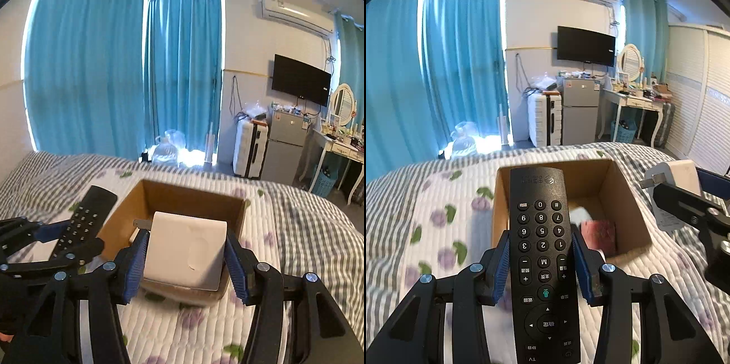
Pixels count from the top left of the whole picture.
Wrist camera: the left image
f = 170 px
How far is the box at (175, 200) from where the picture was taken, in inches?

14.4 inches

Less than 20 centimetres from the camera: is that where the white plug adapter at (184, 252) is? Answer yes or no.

yes

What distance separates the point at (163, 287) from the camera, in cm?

20.8 centimetres

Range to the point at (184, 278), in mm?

92 millimetres

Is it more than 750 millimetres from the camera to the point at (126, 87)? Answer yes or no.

yes

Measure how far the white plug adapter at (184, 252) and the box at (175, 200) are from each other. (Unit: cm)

26.8 centimetres

